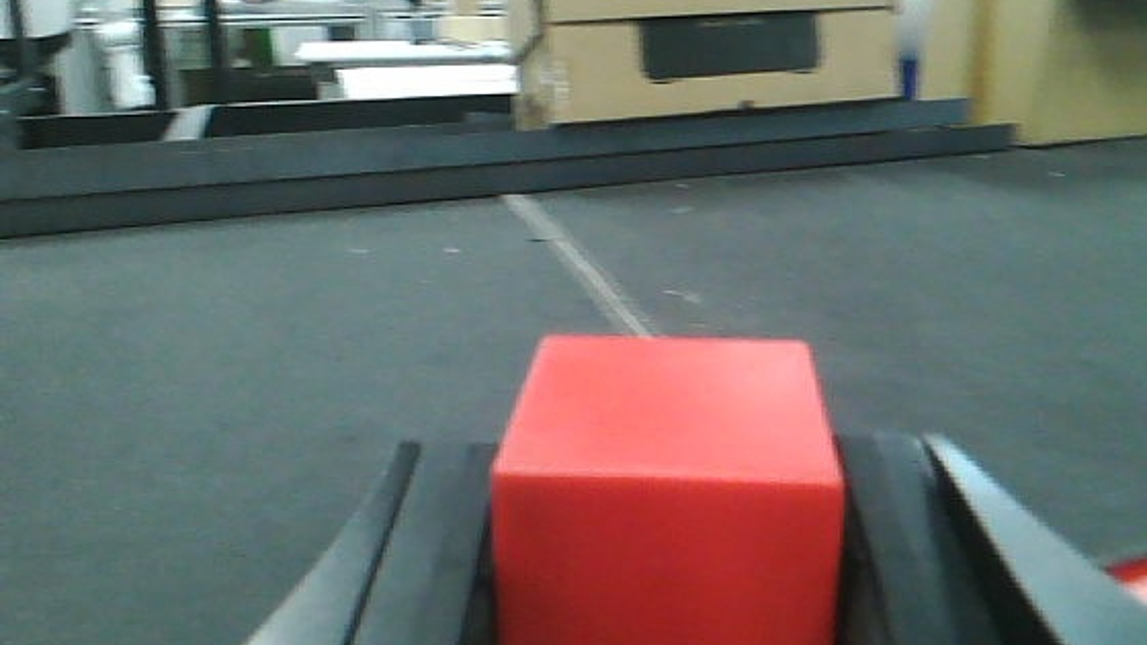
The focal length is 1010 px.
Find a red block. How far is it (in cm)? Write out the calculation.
Pixel: (666, 478)
Opposite edges: (494, 546), (838, 546)
Size in pixels = 838 - 494 = 344 px
True size ~ 3.3 cm
Depth = focal length * true size / size in pixels = 1010 * 3.3 / 344 = 9.7 cm
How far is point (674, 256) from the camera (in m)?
1.03
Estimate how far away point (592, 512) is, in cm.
9.5
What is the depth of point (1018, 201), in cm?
123.6
